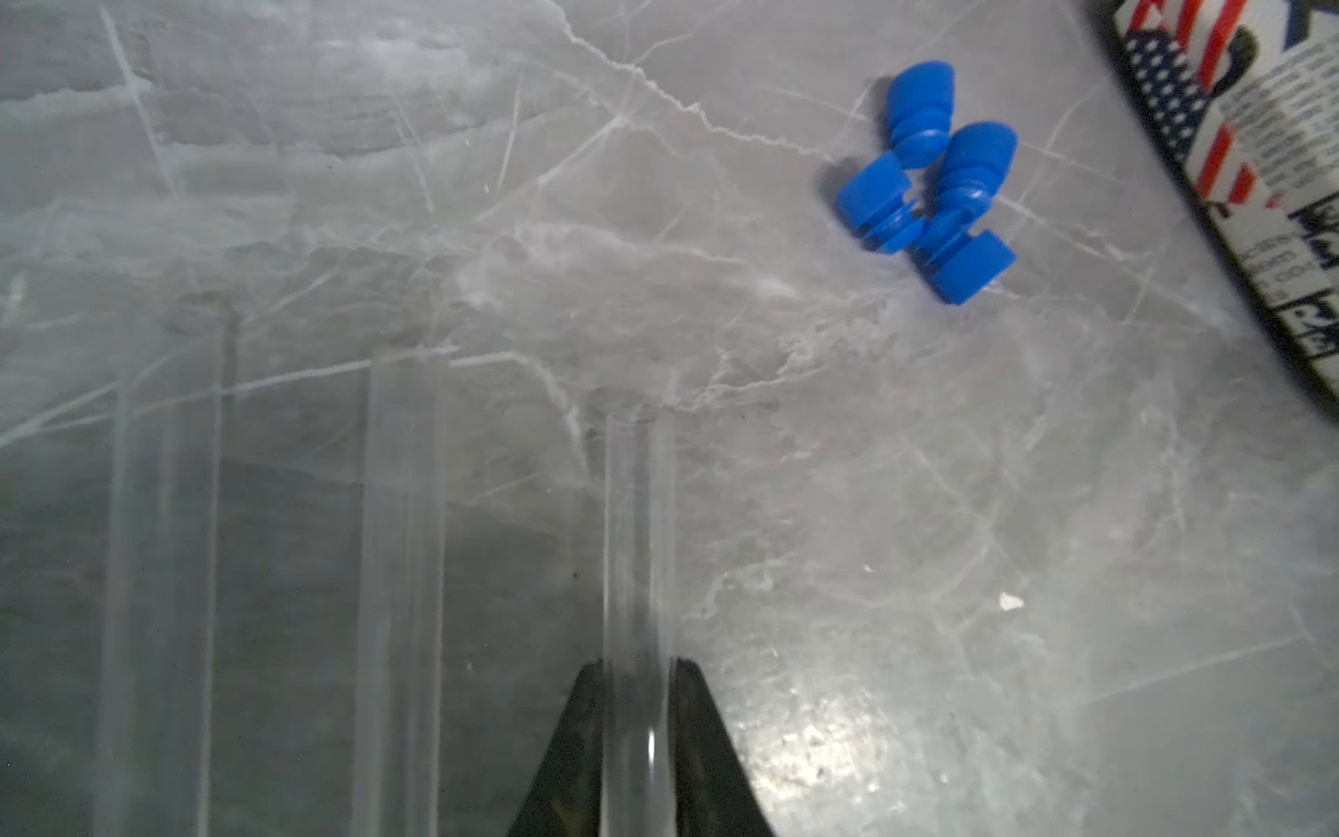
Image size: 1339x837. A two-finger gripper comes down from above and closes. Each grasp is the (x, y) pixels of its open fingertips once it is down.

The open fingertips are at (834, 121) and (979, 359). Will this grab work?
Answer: Yes

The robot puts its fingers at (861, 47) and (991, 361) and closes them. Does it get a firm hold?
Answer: Yes

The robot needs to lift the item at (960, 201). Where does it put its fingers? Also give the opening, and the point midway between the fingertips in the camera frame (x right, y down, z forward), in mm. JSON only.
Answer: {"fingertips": [[829, 91], [1025, 299]], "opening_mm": 74, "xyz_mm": [74, -57, 125]}

